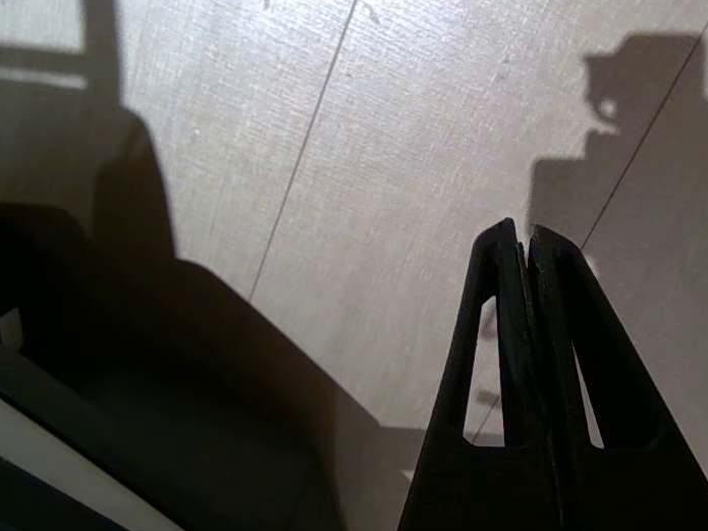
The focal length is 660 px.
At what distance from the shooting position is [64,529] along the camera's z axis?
28.6 centimetres

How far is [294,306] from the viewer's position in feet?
1.617

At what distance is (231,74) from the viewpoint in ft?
1.417

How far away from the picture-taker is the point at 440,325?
1.575 ft

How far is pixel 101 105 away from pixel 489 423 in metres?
0.349

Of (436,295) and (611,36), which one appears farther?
(436,295)

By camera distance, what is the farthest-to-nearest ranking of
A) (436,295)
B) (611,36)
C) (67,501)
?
(436,295)
(611,36)
(67,501)

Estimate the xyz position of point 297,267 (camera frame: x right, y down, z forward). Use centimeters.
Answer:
(-3.7, 0.1, 47.9)

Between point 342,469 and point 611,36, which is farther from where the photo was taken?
point 342,469

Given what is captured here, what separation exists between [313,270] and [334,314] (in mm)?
37

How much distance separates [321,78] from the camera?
0.423m

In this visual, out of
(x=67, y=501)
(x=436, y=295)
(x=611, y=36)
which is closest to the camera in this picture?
(x=67, y=501)

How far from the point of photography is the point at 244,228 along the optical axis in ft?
1.556

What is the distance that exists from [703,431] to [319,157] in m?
0.362

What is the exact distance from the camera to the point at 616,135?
0.402 metres

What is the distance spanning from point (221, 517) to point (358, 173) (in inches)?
8.75

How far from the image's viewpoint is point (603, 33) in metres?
0.380

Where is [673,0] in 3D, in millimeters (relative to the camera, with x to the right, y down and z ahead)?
(190, -159, 365)

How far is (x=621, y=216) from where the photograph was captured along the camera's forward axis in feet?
1.387

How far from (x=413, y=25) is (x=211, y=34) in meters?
0.124

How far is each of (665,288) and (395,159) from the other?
21.1 centimetres

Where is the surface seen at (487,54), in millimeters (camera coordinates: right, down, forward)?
(83, -131, 398)

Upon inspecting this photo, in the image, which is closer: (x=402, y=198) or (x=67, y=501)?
(x=67, y=501)
